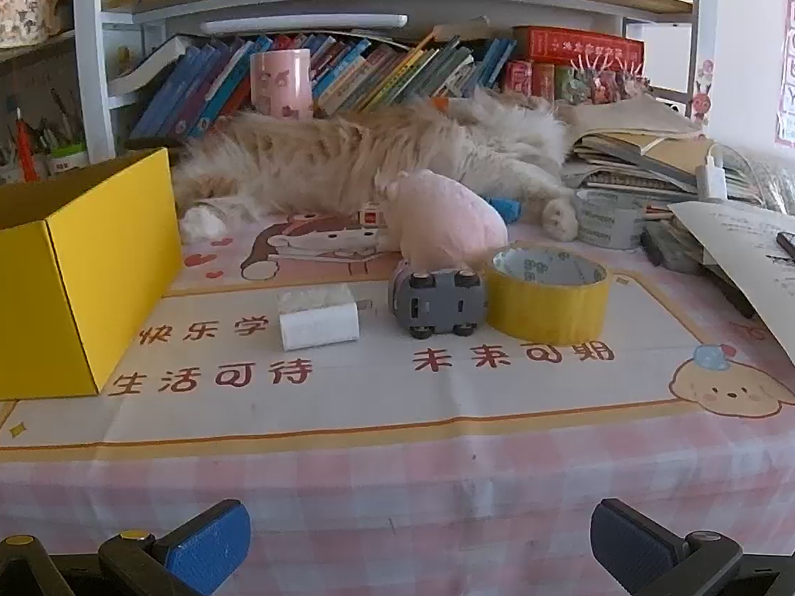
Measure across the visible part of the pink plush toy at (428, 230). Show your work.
Actual span ≈ 7.2 cm
Edge pixels: (401, 253), (473, 193)
Span in the image = √((473 - 401)² + (253 - 193)²) = 94 px
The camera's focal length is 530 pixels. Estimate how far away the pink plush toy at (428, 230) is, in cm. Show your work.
Distance = focal length · actual span / span in the image = 530 · 7.2 / 94 = 40.6 cm
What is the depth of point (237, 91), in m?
0.693
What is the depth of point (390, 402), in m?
0.289
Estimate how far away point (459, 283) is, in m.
0.334
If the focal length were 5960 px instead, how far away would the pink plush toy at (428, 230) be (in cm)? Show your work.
Distance = focal length · actual span / span in the image = 5960 · 7.2 / 94 = 456.5 cm
